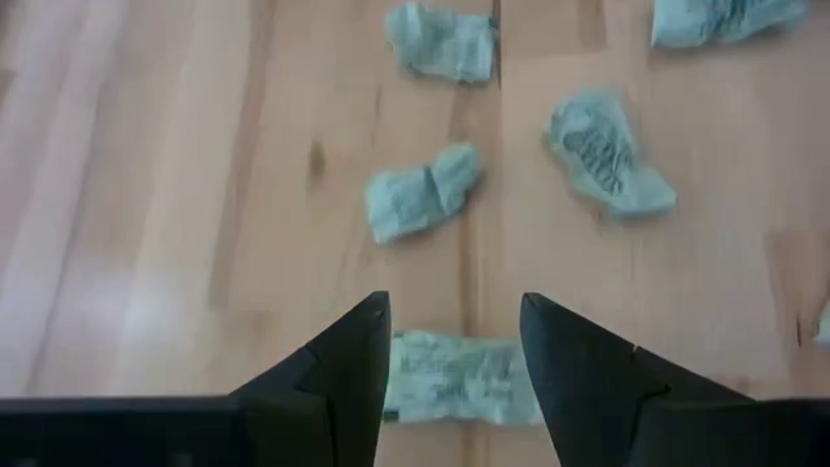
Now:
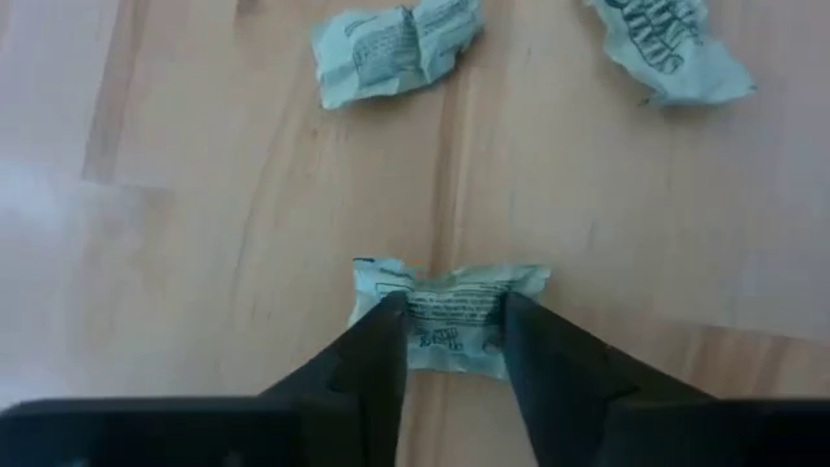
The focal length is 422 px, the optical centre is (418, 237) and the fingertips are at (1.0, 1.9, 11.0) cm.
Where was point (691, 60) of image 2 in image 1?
[629, 183]
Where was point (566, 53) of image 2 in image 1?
[543, 186]
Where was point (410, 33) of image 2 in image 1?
[431, 185]
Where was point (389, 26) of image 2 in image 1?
[416, 182]
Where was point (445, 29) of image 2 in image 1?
[454, 180]
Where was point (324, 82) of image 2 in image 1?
[374, 224]
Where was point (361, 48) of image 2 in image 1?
[398, 199]
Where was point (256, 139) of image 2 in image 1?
[328, 267]
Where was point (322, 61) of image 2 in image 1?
[371, 210]
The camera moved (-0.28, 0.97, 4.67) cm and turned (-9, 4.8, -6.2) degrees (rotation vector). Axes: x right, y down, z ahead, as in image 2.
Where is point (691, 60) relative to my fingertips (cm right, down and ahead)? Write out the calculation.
In image 1: (629, 183)
Lens distortion: small
Without the rotation = (629, 183) rotated by (9, -4.8, 6.2) degrees = (600, 139)
Parallax in x = 600 - 691 = -91 px
Pixels from centre = 600 - 418 = 182 px
Depth = (focal length · move right - pixels from centre · move ahead) / parallax = (422 · (-0.28) - 182 · 4.67) / (-91) = (-118.16 - 849.94) / (-91) = -968.1 / (-91) = 10.6 cm
Right of the camera ≈ 7.0 cm
Down from the camera ≈ -4.5 cm
From the fingertips = (right, down, depth) - fingertips = (7.0, -4.5, 10.6) - (1.0, 1.9, 11.0) = (6.0, -6.4, -0.4) cm
Is that point where the fingertips would close? no
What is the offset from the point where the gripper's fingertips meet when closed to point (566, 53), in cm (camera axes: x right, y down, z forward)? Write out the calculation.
In image 1: (543, 186)
Lens distortion: small
Without the rotation = (543, 186) rotated by (9, -4.8, 6.2) degrees = (517, 131)
Parallax in y = 131 - 53 = 78 px
Pixels from centre = 131 - 237 = -106 px
Depth = (focal length · move down - pixels from centre · move ahead) / parallax = (422 · 0.97 - (-106) · 4.67) / 78 = (409.34 - (-495.02)) / 78 = 904.36 / 78 = 11.6 cm
Right of the camera = (x - centre x) · depth / focal length = (566 - 418) · 11.6 / 422 = 4.1 cm
Down from the camera = (y - centre y) · depth / focal length = (53 - 237) · 11.6 / 422 = -5.1 cm
From the fingertips = (right, down, depth) - fingertips = (4.1, -5.1, 11.6) - (1.0, 1.9, 11.0) = (3.1, -7.0, 0.6) cm
Is that point where the fingertips would close? no
